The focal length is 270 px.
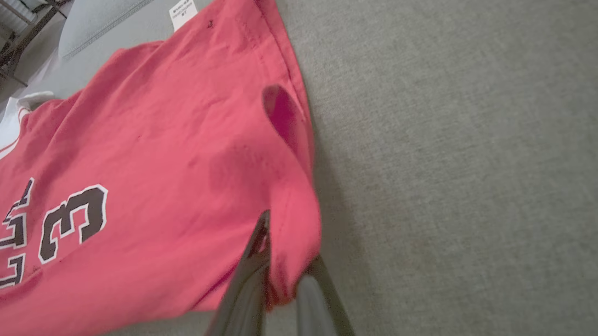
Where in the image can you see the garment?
(289, 239)

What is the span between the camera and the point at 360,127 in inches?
5.75

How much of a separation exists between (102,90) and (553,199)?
298mm

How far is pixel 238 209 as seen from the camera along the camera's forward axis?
0.436ft

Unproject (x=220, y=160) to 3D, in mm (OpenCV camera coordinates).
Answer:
(-40, -4, 137)

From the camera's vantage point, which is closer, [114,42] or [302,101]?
[302,101]

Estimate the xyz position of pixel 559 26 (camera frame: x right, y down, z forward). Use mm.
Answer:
(124, -68, 138)

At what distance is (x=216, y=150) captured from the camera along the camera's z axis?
0.143 m

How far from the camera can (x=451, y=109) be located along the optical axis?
0.448 feet

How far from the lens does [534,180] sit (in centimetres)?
11.5

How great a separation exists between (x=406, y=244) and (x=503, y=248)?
36mm

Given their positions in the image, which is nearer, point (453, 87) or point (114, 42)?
point (453, 87)

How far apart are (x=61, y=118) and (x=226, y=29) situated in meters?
0.173

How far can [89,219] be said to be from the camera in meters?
0.172

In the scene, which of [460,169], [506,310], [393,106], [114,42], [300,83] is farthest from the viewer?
[114,42]

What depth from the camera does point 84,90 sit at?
22.1cm

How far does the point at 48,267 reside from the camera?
0.167 m
